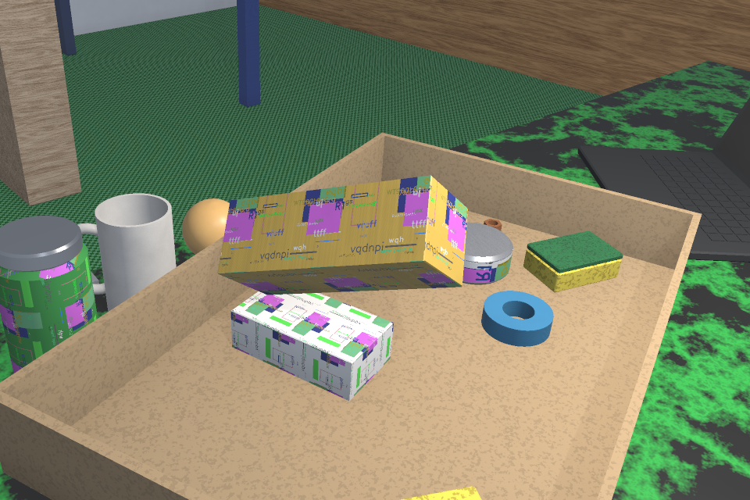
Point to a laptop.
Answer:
(690,186)

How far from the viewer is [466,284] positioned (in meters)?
0.808

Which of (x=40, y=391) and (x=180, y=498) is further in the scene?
(x=40, y=391)

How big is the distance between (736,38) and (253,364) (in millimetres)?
3006

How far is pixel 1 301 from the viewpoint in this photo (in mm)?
577

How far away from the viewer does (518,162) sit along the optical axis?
1.119 meters

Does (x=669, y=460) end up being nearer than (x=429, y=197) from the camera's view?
No

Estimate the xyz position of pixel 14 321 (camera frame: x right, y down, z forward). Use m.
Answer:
(-0.279, 0.055, 0.581)

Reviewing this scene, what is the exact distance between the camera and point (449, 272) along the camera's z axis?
57.4 cm

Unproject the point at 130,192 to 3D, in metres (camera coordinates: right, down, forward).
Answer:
(-0.754, -0.177, 2.309)

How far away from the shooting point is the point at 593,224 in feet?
2.919

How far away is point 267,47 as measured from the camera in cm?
379.2

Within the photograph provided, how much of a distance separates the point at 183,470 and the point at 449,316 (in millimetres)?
309

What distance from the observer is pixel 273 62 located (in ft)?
11.709

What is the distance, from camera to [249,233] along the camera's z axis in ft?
2.072

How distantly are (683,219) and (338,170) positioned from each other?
1.293 ft

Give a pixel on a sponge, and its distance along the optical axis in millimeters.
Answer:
(572,261), 805 millimeters

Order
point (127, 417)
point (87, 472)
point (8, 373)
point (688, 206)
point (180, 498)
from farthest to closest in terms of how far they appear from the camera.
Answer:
point (688, 206) > point (8, 373) > point (127, 417) > point (87, 472) > point (180, 498)

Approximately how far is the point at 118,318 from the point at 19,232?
100mm
